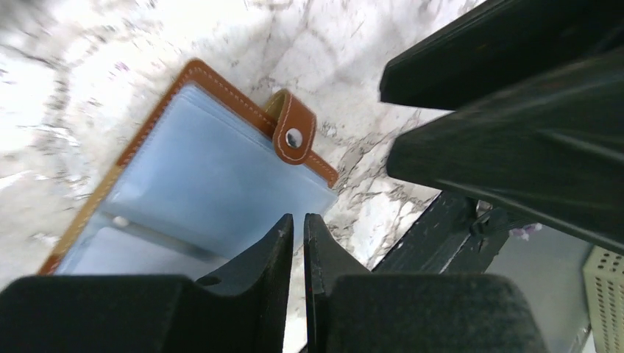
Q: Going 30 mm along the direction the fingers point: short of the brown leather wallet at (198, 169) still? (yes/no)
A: no
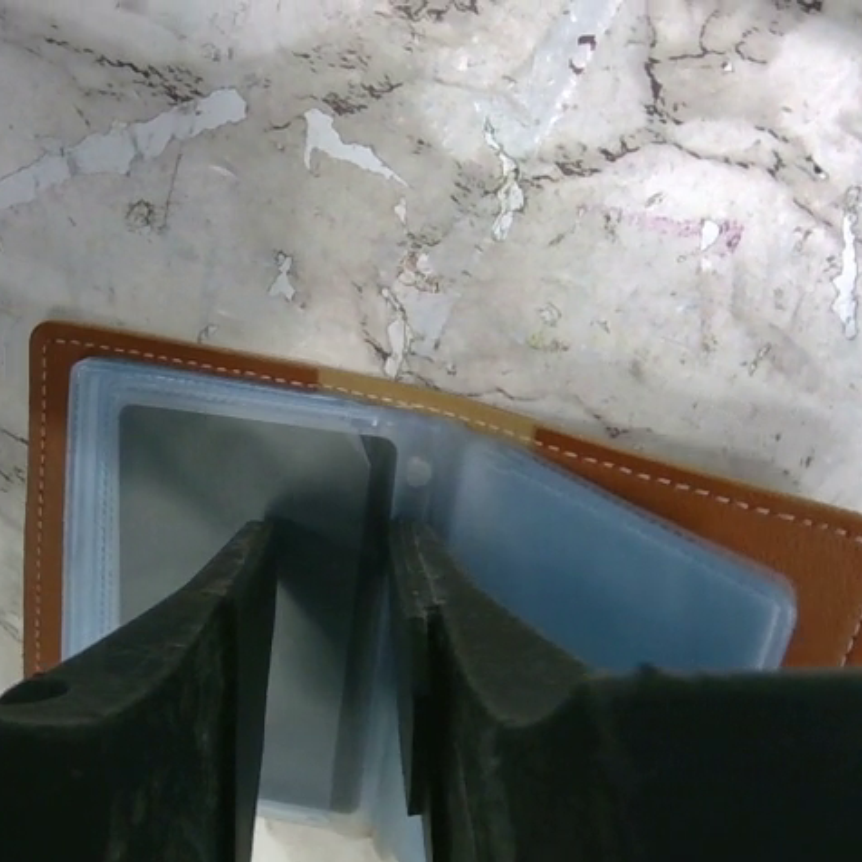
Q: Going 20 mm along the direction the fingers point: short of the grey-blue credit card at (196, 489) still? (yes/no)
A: no
